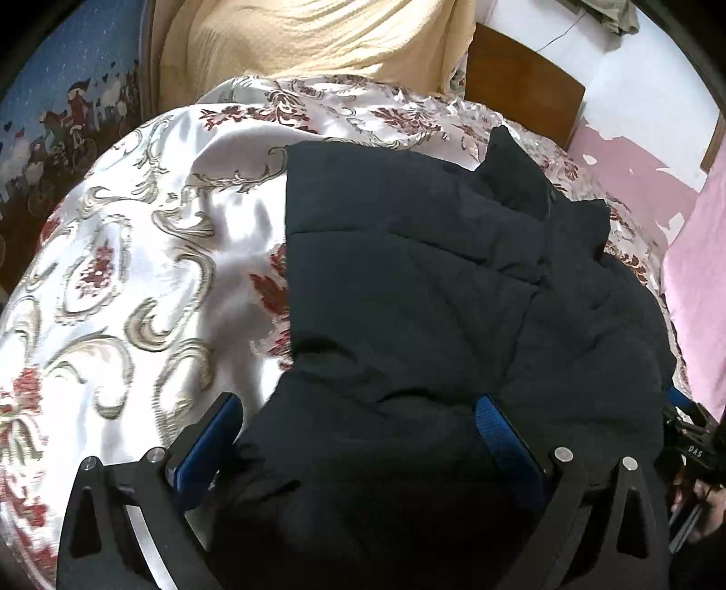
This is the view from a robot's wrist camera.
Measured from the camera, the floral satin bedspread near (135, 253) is 128 millimetres away.
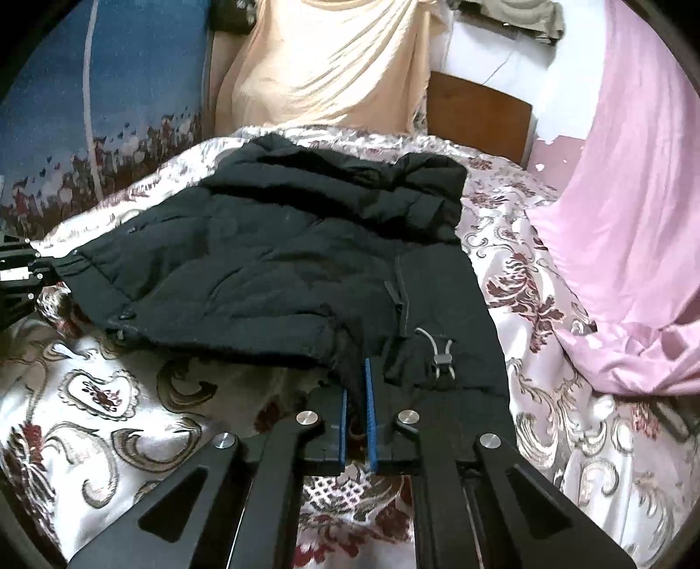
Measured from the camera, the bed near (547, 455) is 129 millimetres away.
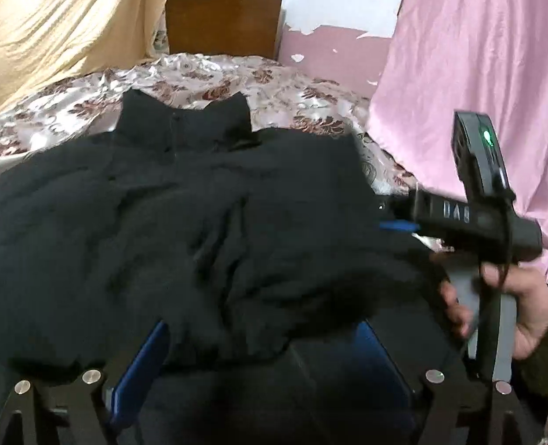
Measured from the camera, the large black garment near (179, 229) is 196 millimetres away.
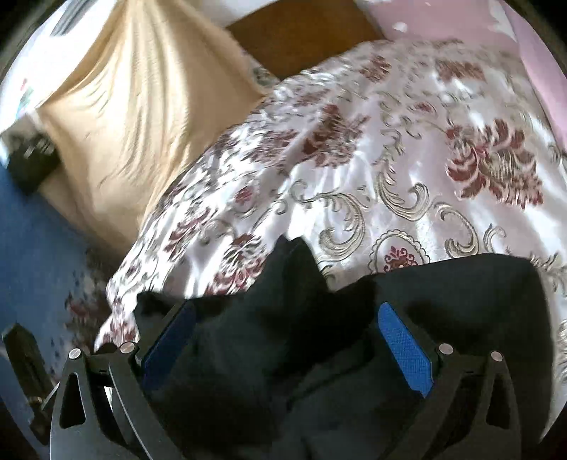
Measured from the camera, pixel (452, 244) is 152 millimetres away.
